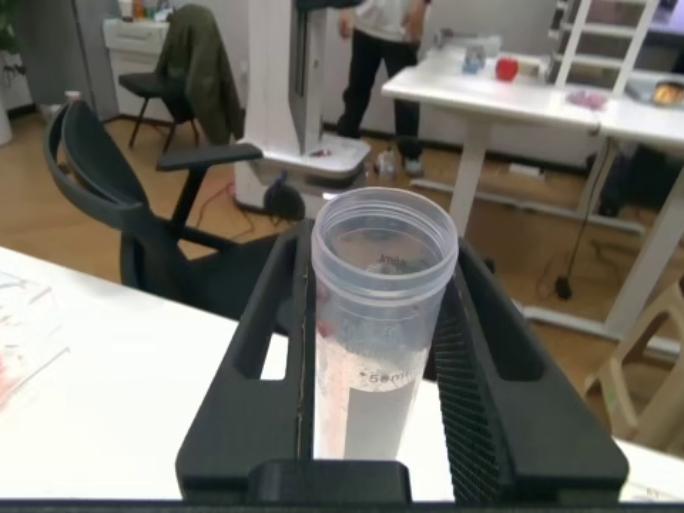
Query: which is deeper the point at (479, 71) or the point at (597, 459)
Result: point at (479, 71)
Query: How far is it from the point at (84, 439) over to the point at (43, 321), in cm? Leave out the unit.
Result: 10
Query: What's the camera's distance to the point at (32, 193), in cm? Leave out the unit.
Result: 214
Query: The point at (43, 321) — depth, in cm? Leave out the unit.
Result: 37
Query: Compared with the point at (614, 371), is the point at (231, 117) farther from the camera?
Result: Yes
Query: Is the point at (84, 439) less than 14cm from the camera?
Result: No
